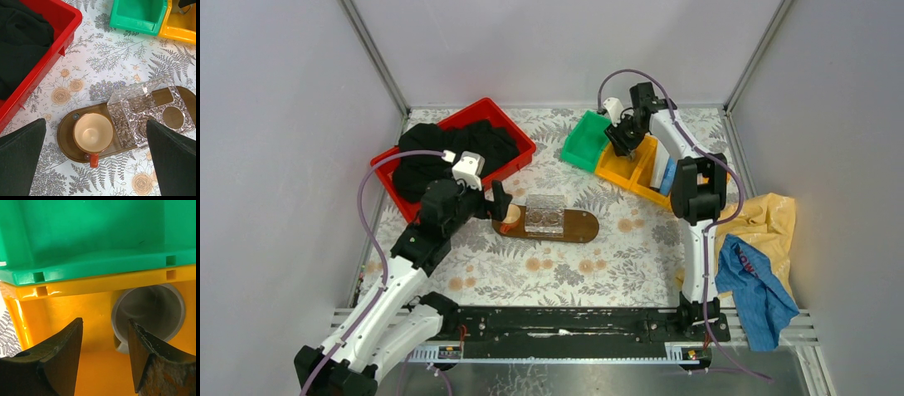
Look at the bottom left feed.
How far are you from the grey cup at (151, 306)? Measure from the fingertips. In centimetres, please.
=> 7.6 centimetres.
